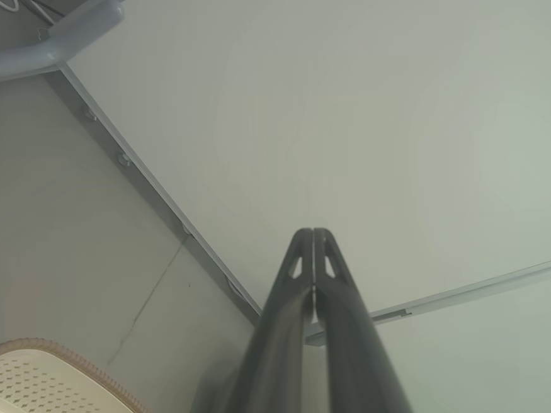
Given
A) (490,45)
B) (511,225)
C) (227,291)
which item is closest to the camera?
(490,45)

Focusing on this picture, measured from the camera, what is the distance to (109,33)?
2.006ft

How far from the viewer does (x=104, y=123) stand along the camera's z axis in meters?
0.709

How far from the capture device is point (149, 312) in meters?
0.709

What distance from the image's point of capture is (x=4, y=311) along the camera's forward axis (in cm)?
48.3

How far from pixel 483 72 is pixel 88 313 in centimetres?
86.5

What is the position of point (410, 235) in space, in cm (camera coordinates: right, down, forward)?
(35.2, 7.5, 76.4)

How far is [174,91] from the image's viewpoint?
2.141 ft

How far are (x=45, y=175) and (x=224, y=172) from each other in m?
0.331

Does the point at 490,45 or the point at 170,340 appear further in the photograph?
the point at 170,340

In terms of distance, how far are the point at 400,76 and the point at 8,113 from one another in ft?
2.375

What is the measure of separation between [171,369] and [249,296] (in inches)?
12.13

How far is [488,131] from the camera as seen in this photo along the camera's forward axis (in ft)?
1.946

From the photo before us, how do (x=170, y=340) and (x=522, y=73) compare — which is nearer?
(x=522, y=73)

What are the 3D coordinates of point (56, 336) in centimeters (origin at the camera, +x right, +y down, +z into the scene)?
(-35.4, 21.2, 53.1)

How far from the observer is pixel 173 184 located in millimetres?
770

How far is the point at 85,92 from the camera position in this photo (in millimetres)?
680

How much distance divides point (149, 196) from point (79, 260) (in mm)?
274

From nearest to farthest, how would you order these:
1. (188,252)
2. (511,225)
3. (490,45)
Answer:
(490,45) < (511,225) < (188,252)

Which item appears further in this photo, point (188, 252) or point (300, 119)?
point (188, 252)

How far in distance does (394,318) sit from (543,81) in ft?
2.465

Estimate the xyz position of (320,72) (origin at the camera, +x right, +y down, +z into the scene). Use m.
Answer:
(0.088, -0.258, 0.591)

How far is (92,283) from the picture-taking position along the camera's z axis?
621mm
